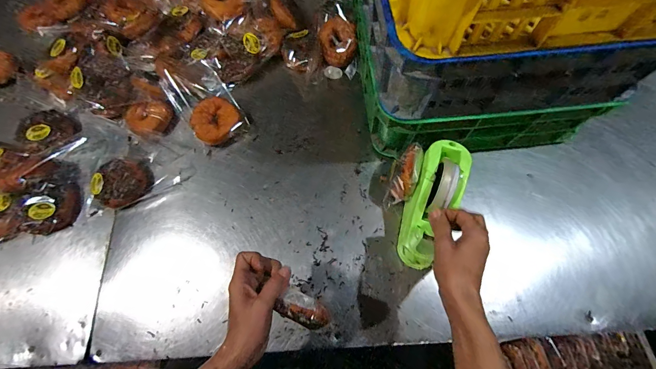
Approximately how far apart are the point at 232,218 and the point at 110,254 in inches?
9.21

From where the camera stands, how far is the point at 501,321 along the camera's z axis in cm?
51.5

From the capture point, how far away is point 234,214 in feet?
1.930

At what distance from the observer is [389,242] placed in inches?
21.94

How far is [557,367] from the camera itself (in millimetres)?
875

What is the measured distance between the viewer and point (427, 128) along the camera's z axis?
515mm

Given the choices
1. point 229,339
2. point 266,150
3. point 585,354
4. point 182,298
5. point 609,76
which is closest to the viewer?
point 229,339

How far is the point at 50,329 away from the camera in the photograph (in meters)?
0.528

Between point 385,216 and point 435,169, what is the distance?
0.436ft

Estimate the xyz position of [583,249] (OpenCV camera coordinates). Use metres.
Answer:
(0.460, 0.117, 0.568)

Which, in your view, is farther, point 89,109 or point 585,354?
point 585,354

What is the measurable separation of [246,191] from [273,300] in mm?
273

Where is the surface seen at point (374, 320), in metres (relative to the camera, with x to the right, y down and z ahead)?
(0.077, 0.224, 0.518)

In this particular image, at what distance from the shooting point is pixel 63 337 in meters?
0.522

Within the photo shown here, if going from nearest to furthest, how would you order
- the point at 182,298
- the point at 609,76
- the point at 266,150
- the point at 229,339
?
the point at 229,339 < the point at 609,76 < the point at 182,298 < the point at 266,150

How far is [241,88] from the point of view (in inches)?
26.80

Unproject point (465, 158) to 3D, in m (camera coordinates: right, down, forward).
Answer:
(0.223, -0.043, 0.508)

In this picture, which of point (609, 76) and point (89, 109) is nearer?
point (609, 76)

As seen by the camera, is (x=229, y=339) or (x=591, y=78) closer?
(x=229, y=339)

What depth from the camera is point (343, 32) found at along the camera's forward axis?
68.4cm

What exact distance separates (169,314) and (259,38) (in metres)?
0.565

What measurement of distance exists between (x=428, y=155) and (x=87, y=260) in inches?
25.28

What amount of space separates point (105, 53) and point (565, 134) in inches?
36.51
